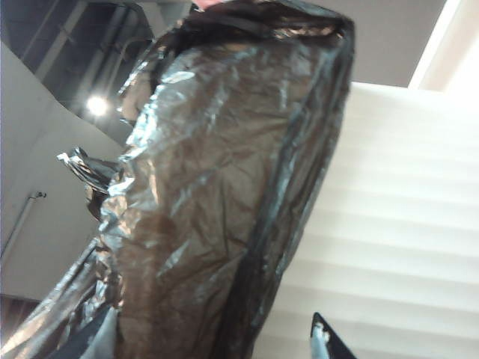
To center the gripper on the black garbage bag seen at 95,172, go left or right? left
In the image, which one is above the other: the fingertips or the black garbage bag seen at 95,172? the black garbage bag seen at 95,172
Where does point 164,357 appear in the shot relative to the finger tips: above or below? below
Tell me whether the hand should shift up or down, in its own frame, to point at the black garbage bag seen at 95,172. down
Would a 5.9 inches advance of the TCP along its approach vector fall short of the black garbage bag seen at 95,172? no
